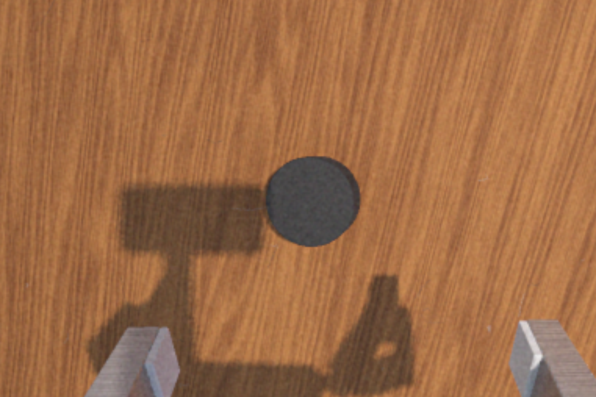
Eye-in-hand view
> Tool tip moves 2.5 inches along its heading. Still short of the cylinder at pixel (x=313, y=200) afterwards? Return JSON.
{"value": true}
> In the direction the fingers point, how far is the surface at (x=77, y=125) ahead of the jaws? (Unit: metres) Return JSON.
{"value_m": 0.188}
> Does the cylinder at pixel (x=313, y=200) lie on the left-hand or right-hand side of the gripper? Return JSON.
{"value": "left"}
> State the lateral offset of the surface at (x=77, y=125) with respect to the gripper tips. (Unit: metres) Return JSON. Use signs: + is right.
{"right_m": -0.163}
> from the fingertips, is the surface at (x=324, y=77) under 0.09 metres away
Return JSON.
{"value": false}
